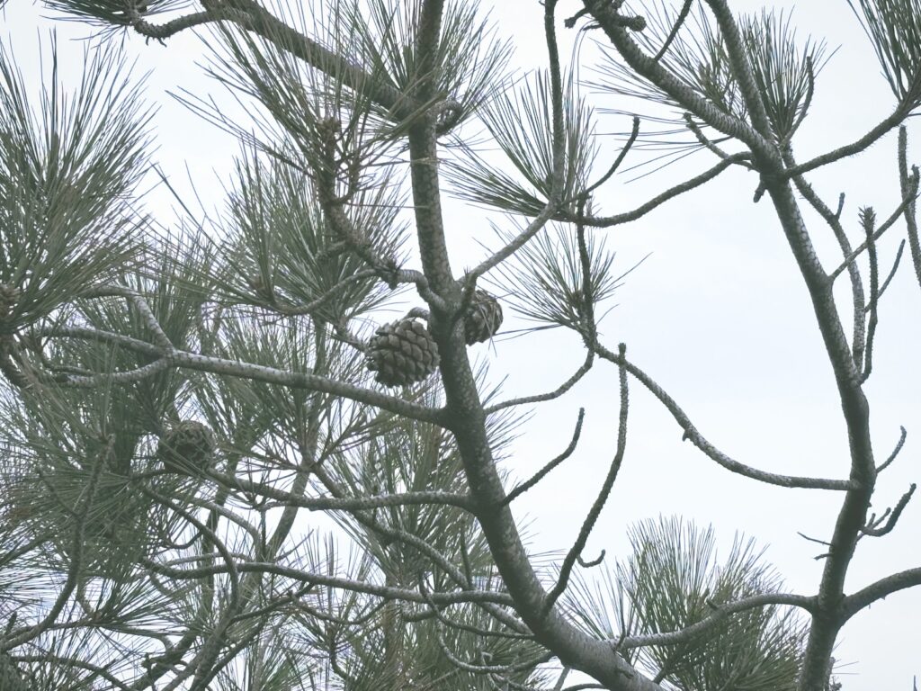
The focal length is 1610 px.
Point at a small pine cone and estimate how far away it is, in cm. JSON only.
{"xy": [403, 353], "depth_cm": 178.4}
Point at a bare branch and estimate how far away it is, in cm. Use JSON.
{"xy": [598, 499], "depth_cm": 156.5}
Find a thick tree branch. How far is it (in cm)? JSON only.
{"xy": [713, 450], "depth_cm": 189.6}
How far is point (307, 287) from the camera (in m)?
1.838
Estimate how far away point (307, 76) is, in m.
1.453
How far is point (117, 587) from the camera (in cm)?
197.3
